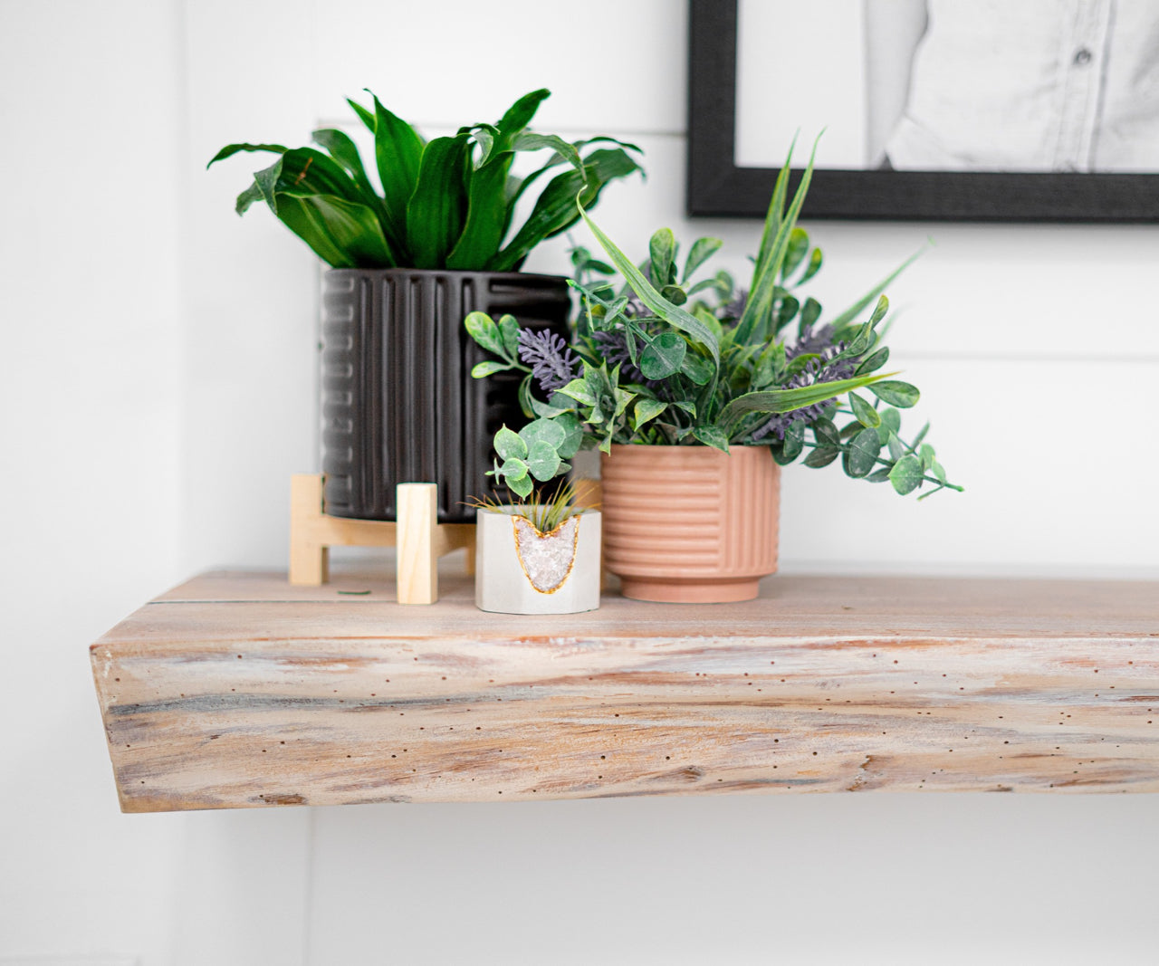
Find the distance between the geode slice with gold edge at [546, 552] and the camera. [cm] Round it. 75 centimetres.
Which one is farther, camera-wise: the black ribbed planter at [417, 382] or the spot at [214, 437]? The spot at [214, 437].
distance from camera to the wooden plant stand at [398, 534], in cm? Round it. 78 centimetres.
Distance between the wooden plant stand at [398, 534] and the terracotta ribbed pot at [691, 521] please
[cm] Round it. 18 centimetres.
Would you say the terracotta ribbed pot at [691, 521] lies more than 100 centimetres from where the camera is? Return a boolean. False
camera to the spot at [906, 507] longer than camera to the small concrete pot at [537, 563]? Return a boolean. True
